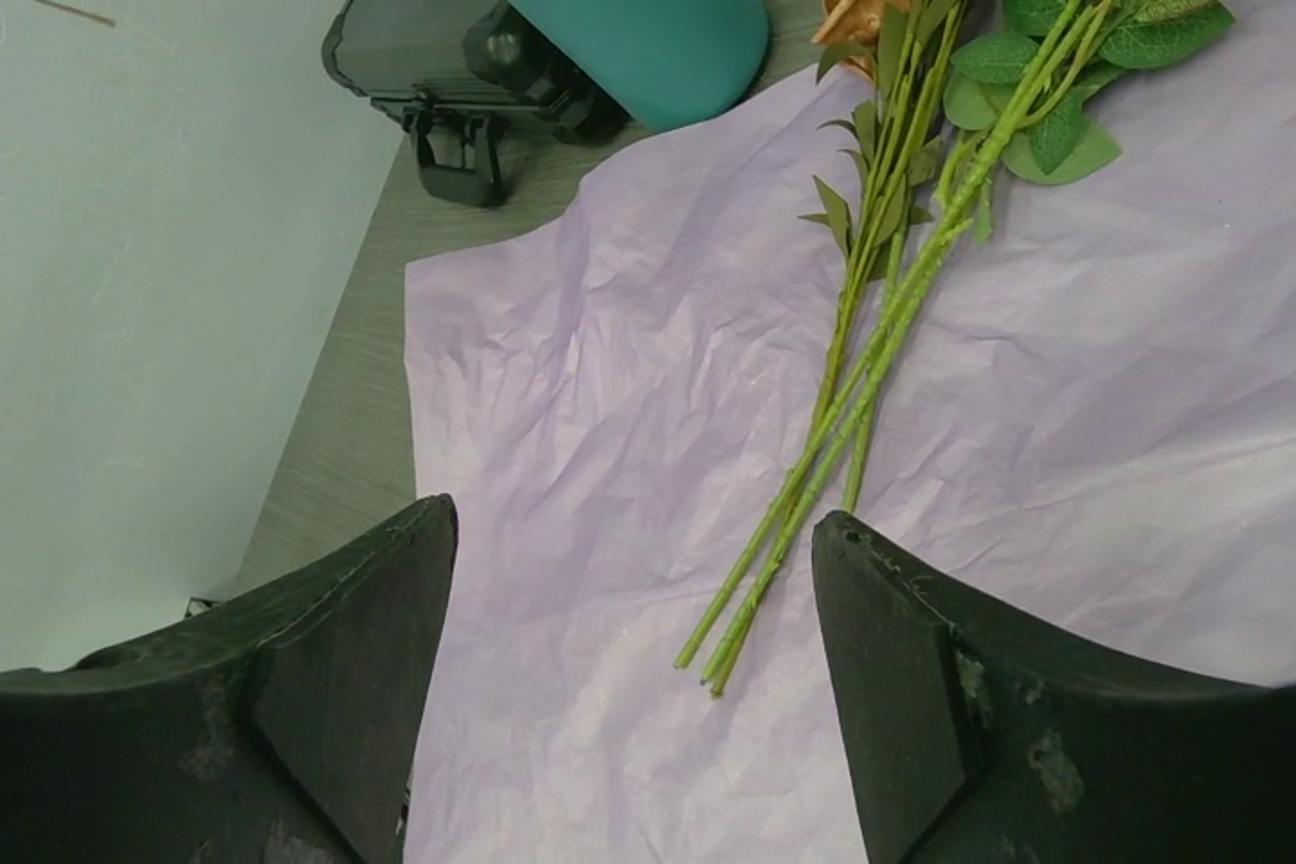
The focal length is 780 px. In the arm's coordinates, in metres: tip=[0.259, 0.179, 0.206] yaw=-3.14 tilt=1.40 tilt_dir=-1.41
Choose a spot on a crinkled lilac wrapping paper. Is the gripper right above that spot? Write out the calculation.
Crinkled lilac wrapping paper: pixel (1136, 467)
Going straight down, the gripper lands at: (983, 657)
Gap right in the image ~ 0.064 m
Gap up in the image ~ 0.053 m
Image right, in the arm's axes = (cos(yaw), sin(yaw)) = (cos(-3.14), sin(-3.14)) = (-1.000, -0.002)
Image up, in the arm's axes = (-sin(yaw), cos(yaw)) = (0.002, -1.000)
Move = gap right * image right + gap up * image up = 0.064 * (-1.000, -0.002) + 0.053 * (0.002, -1.000) = (-0.064, -0.053) m
New position = tip + move = (0.259, 0.179) + (-0.064, -0.053) = (0.195, 0.126) m
Length of the move = sqrt((-0.064)**2 + (-0.053)**2) = 0.083 m
Lined up (within 0.02 m)? 0.083 >= 0.02, so no
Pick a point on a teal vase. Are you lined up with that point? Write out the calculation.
Teal vase: pixel (670, 53)
Going straight down, the gripper lands at: (983, 657)
Gap right in the image ~ -0.081 m
Gap up in the image ~ 0.317 m
Image right, in the arm's axes = (cos(yaw), sin(yaw)) = (cos(-3.14), sin(-3.14)) = (-1.000, -0.002)
Image up, in the arm's axes = (-sin(yaw), cos(yaw)) = (0.002, -1.000)
Move = gap right * image right + gap up * image up = -0.081 * (-1.000, -0.002) + 0.317 * (0.002, -1.000) = (0.082, -0.317) m
New position = tip + move = (0.259, 0.179) + (0.082, -0.317) = (0.341, -0.138) m
Length of the move = sqrt(0.082**2 + (-0.317)**2) = 0.327 m
Lined up (within 0.02 m)? 0.327 >= 0.02, so no
